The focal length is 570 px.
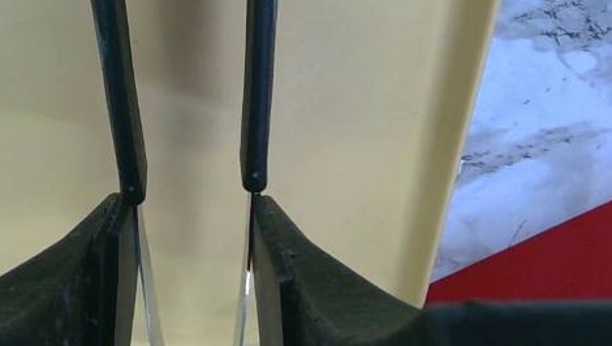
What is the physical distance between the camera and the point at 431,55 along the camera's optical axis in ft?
0.58

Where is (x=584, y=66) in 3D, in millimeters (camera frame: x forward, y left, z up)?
(202, -91, 36)

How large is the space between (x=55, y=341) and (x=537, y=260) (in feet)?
0.70

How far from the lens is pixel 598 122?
22.0cm

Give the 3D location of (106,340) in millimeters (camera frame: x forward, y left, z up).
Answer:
(99, 36, -30)

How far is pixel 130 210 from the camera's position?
128 millimetres

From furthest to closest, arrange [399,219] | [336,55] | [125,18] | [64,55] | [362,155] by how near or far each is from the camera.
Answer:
[399,219]
[362,155]
[336,55]
[64,55]
[125,18]

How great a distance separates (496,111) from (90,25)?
0.449 feet

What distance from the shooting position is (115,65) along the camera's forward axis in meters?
0.12

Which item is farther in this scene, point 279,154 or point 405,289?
point 405,289

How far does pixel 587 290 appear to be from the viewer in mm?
228

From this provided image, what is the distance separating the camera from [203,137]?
0.565 feet

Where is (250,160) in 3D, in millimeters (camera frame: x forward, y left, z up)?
(139, 14, 3)

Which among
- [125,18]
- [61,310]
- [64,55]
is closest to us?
[61,310]

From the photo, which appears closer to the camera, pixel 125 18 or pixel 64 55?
pixel 125 18

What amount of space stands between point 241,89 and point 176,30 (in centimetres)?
2.7

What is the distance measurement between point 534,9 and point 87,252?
5.99 inches

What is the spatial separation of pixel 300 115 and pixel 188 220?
5.3 cm

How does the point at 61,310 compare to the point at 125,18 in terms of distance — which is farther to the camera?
the point at 125,18

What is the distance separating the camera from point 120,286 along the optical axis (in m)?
0.11

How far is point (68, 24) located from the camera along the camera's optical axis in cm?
13.9

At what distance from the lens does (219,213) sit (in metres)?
0.19

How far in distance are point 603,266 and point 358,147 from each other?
110 millimetres
